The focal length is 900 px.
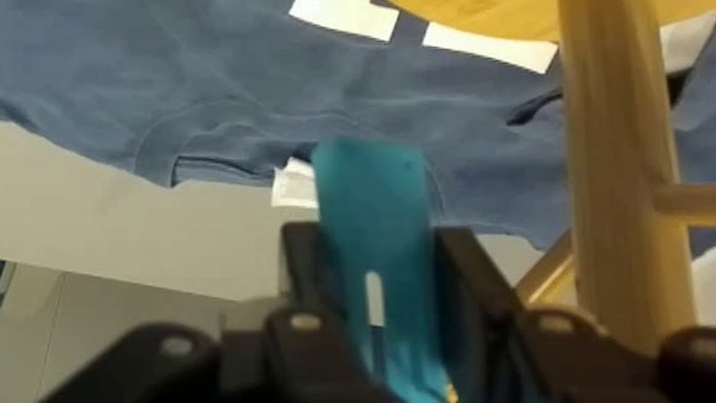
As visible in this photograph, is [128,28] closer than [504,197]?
Yes

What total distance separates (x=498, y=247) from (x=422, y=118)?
141 millimetres

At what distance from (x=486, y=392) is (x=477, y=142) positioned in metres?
0.281

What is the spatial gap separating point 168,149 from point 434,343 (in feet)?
0.975

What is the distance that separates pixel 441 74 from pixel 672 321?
0.656 feet

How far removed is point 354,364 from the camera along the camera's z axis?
0.389 ft

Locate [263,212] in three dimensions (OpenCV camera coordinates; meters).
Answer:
(-0.053, 0.006, 0.500)

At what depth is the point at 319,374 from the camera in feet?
0.377

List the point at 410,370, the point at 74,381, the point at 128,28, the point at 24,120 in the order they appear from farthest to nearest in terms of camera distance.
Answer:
the point at 24,120 → the point at 128,28 → the point at 410,370 → the point at 74,381

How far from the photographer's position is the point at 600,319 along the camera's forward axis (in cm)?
19.7

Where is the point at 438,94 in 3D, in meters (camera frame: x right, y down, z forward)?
(0.032, -0.045, 0.386)

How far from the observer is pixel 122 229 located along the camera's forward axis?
0.535 meters

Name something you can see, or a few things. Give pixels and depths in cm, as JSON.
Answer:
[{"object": "peg", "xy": [626, 117], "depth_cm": 21.5}]

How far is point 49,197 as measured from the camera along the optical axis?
0.509 metres

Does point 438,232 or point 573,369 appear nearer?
point 573,369

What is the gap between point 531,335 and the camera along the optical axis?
0.428 feet

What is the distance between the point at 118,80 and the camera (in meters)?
0.392

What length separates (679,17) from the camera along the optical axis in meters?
0.327
